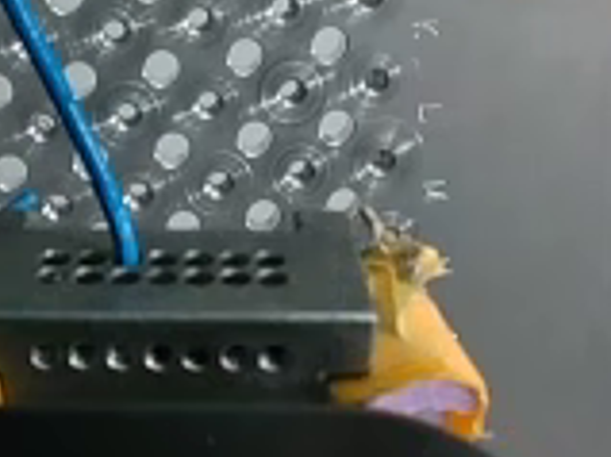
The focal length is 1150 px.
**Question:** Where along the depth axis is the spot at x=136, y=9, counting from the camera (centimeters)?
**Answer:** 29.2 cm.

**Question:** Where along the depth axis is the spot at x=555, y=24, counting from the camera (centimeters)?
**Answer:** 31.1 cm.

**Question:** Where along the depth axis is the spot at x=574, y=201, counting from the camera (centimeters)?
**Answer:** 32.8 cm.

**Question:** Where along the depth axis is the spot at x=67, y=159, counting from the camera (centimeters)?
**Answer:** 28.6 cm.

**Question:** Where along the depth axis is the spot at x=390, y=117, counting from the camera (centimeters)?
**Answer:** 31.3 cm.

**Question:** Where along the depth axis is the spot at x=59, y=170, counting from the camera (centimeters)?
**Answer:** 28.6 cm.

